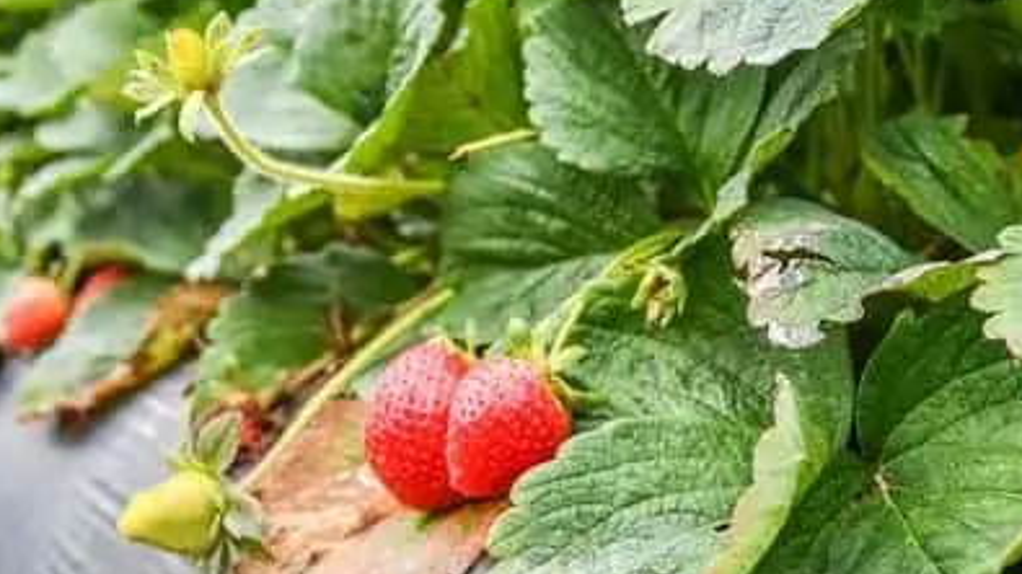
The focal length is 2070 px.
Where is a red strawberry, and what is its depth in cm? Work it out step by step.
Pixel: (415, 422)
Edge pixels: (404, 502), (425, 342)
Size in the image = sqrt((425 - 404)^2 + (502 - 342)^2) = 161 px
Physical size: about 3.2 cm
Distance from the camera = focal length * physical size / size in the image = 2070 * 3.2 / 161 = 41.1 cm
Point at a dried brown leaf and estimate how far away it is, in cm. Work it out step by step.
Pixel: (350, 536)
Edge pixels: (247, 487), (472, 564)
Size in the image = sqrt((472 - 247)^2 + (564 - 487)^2) = 238 px
Physical size: about 4.9 cm
Distance from the camera = focal length * physical size / size in the image = 2070 * 4.9 / 238 = 42.6 cm
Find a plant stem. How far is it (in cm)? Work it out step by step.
Pixel: (306, 171)
Edge pixels: (208, 117), (438, 195)
Size in the image = sqrt((438 - 208)^2 + (195 - 117)^2) = 243 px
Physical size: about 5.3 cm
Distance from the camera = focal length * physical size / size in the image = 2070 * 5.3 / 243 = 45.1 cm
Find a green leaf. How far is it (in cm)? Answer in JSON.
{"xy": [648, 520], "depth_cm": 35.8}
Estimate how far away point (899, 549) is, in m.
0.344
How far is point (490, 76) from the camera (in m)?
0.493
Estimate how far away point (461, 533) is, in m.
0.407
